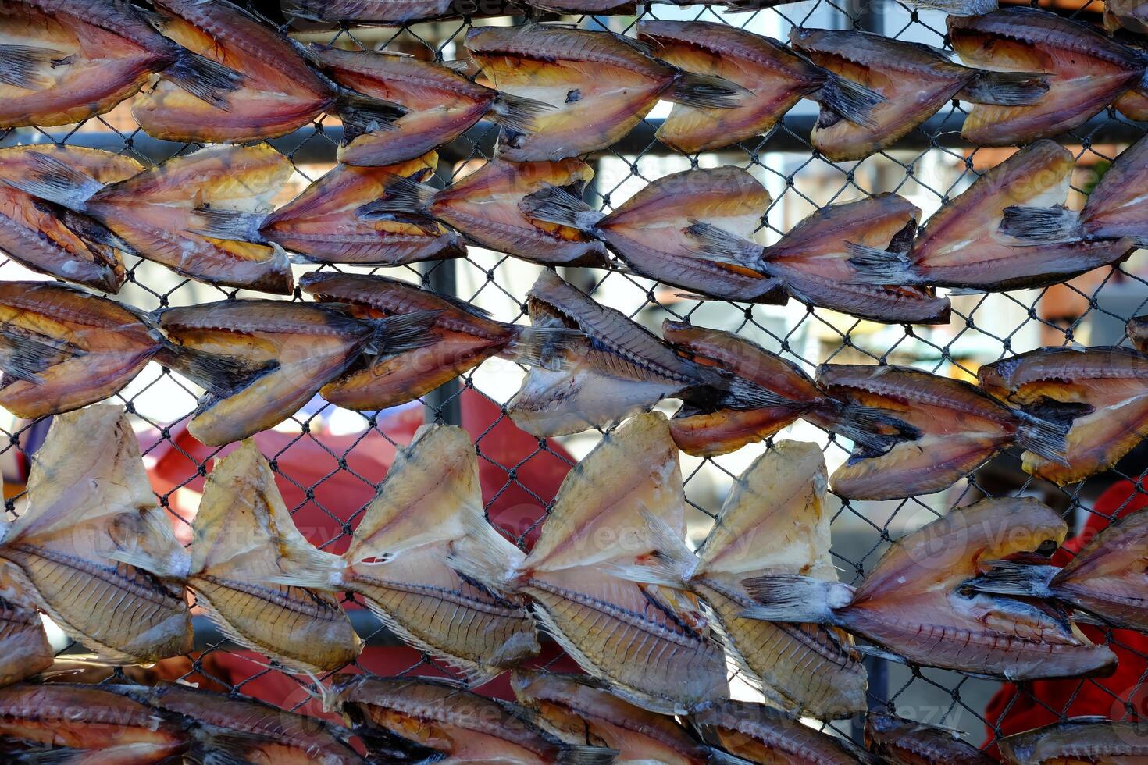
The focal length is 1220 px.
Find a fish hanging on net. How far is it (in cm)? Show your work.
Position in the image: (946, 603)
Edge pixels: (746, 586), (1115, 655)
Apparent size = sqrt((1115 - 746)^2 + (655 - 586)^2) = 375 px
Physical size: about 22.0 cm
Depth = focal length * physical size / apparent size = 1220 * 22.0 / 375 = 71.6 cm
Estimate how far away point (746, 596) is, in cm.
70.9
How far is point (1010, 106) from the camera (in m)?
0.736
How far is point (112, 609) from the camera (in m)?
0.704
